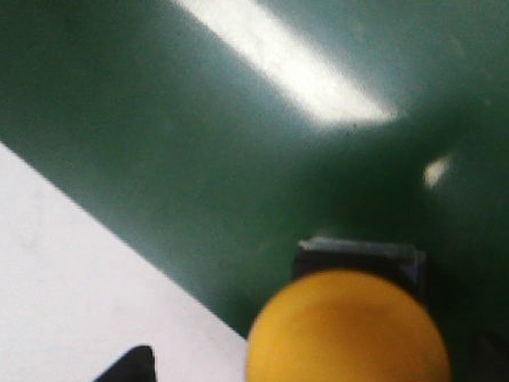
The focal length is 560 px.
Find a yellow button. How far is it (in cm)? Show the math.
Position in the image: (350, 371)
Endpoints: (247, 375), (449, 375)
Size in pixels = 449 - 247 = 202 px
True size ~ 3.9 cm
Depth = focal length * true size / size in pixels = 560 * 3.9 / 202 = 10.8 cm
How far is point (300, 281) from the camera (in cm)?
11.4
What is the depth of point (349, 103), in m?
0.168
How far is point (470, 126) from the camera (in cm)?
16.4
